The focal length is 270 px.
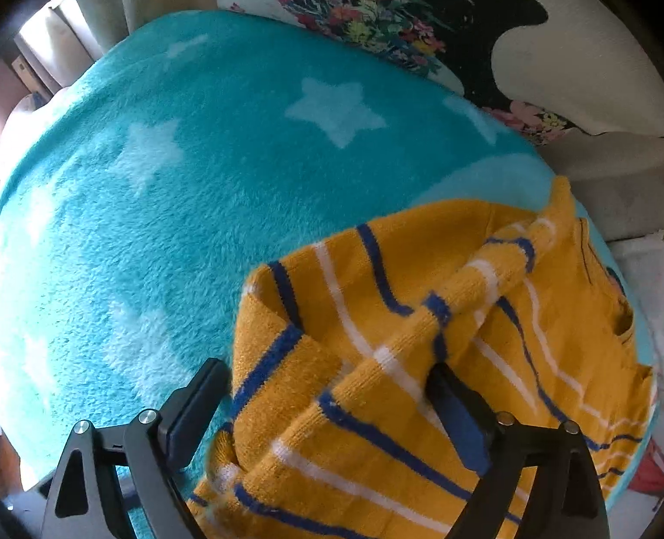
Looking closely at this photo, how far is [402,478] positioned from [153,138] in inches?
8.41

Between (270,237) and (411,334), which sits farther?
(270,237)

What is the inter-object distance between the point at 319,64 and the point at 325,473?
0.694 feet

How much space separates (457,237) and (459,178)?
0.040m

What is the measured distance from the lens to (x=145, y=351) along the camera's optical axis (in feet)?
0.329

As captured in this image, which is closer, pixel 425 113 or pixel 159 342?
pixel 159 342

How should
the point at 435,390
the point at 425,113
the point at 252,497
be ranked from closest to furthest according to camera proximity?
the point at 252,497 → the point at 435,390 → the point at 425,113

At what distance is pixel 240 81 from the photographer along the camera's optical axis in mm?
127

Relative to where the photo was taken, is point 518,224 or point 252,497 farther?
point 518,224

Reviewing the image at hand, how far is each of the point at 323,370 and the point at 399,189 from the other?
0.093m

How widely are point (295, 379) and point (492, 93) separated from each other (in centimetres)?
18.2

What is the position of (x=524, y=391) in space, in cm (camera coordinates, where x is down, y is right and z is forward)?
(5.8, 9.5, 9.4)

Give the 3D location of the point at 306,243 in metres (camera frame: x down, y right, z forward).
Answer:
(-0.011, -0.011, 0.116)

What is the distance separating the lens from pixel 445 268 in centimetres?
11.5

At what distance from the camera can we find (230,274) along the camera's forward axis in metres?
0.111

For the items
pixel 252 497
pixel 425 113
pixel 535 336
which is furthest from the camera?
pixel 425 113

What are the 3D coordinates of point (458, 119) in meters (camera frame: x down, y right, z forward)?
(-0.098, 0.081, 0.137)

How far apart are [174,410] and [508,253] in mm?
140

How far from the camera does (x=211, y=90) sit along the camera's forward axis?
0.124 metres

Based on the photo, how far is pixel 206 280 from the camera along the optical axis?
0.109 m

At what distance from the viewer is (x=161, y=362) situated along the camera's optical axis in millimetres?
100

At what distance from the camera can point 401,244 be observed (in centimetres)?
11.1

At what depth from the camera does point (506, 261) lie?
9.2 centimetres
